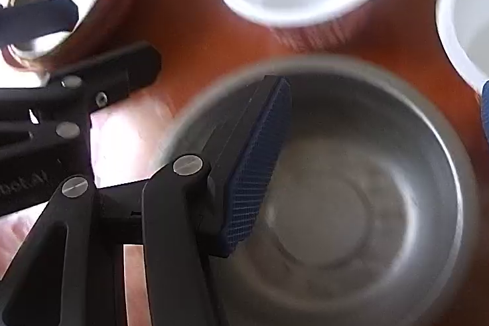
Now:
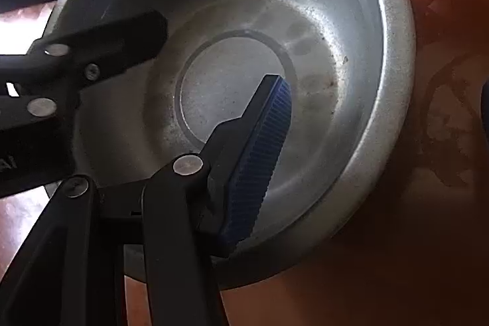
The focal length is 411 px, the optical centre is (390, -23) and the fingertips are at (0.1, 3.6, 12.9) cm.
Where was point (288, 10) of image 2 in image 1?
[365, 159]
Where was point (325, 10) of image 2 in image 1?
[398, 165]
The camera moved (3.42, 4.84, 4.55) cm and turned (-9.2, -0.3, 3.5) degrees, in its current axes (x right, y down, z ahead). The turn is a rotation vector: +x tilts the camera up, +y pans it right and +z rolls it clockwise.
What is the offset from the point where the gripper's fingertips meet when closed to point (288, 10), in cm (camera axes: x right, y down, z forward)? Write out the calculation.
In image 1: (365, 159)
Lens distortion: noticeable, but triangulation still works here
Without the rotation = (365, 159) rotated by (9.2, 0.3, -3.5) degrees = (377, 86)
Shift in x = 377 - 288 = 89 px
Pixels from centre = 377 - 390 = -13 px
Depth = (focal length * move right - pixels from centre * move ahead) / shift = (411 * 3.42 - (-13) * 4.55) / 89 = (1405.62 - (-59.15)) / 89 = 1464.77 / 89 = 16.5 cm
Right of the camera = (x - centre x) * depth / focal length = (288 - 390) * 16.5 / 411 = -4.1 cm
Down from the camera = (y - centre y) * depth / focal length = (10 - (-23)) * 16.5 / 411 = 1.3 cm
Offset = (right, down, depth) - fingertips = (-4.1, 1.3, 16.5) - (0.1, 3.6, 12.9) = (-4.2, -2.3, 3.6) cm
Between the fingers? no
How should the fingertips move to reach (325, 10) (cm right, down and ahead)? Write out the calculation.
In image 1: (398, 165)
Lens distortion: noticeable, but triangulation still works here
Without the rotation = (398, 165) rotated by (9.2, 0.3, -3.5) degrees = (409, 89)
Shift in x = 409 - 325 = 84 px
Pixels from centre = 409 - 390 = 19 px
Depth = (focal length * move right - pixels from centre * move ahead) / shift = (411 * 3.42 - 19 * 4.55) / 84 = (1405.62 - 86.45) / 84 = 1319.17 / 84 = 15.7 cm
Right of the camera = (x - centre x) * depth / focal length = (325 - 390) * 15.7 / 411 = -2.5 cm
Down from the camera = (y - centre y) * depth / focal length = (10 - (-23)) * 15.7 / 411 = 1.3 cm
Offset = (right, down, depth) - fingertips = (-2.5, 1.3, 15.7) - (0.1, 3.6, 12.9) = (-2.6, -2.3, 2.8) cm
Between the fingers? no
